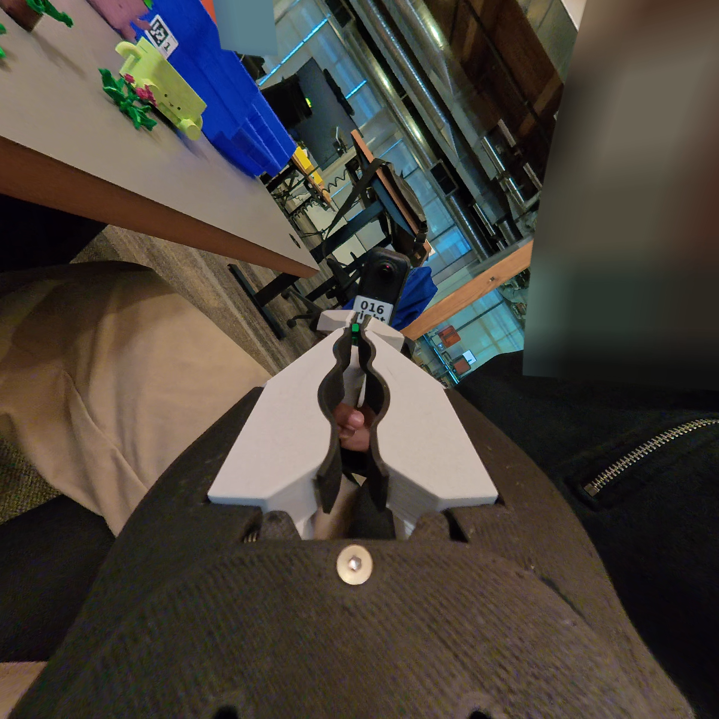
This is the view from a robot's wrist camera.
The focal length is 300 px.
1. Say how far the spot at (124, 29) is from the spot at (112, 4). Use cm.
2.5
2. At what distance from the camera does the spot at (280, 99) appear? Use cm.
192.9
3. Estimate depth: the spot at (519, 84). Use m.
3.480
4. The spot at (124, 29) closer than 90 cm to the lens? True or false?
true
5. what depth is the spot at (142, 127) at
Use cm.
27.1
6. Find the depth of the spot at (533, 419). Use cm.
26.3
